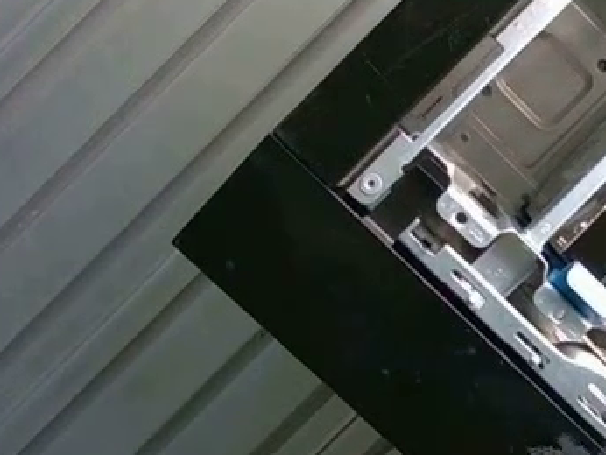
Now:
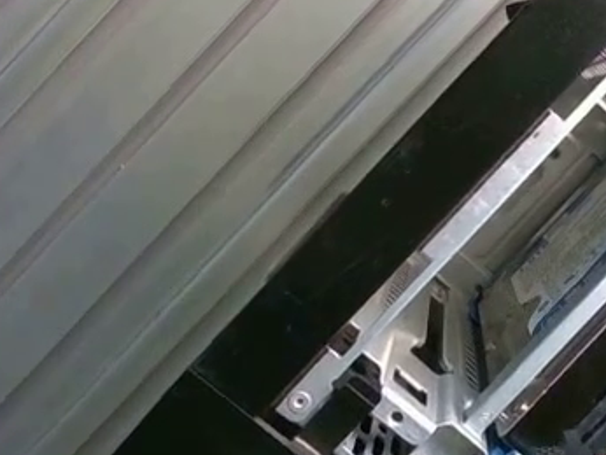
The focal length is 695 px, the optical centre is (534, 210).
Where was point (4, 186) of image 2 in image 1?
[76, 81]
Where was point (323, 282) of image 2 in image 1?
[401, 55]
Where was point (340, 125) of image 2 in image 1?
hidden
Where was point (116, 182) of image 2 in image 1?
[180, 81]
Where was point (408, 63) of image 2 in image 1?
out of view
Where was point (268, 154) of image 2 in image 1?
[326, 60]
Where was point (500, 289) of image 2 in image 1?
[548, 189]
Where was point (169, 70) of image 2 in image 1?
out of view
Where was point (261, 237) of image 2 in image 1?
hidden
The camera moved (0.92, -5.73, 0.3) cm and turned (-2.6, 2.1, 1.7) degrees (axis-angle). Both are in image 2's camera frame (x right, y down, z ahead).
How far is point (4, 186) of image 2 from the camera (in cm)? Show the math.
Same point in image 1: (76, 81)
Lens distortion: too large to triangulate
Depth ≈ 30.6 cm
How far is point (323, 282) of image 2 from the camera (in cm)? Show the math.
Same point in image 1: (401, 55)
Lens distortion: small
Without the rotation = (401, 55) rotated by (2.6, -2.1, -1.7) degrees = (368, 25)
Parallax in y = 25 - 282 = -257 px
Pixels from centre = 25 - 210 = -185 px
Depth = (focal length * move down - pixels from centre * move ahead) / parallax = (695 * (-5.73) - (-185) * 0.3) / (-257) = (-3982.35 - (-55.5)) / (-257) = -3926.85 / (-257) = 15.3 cm
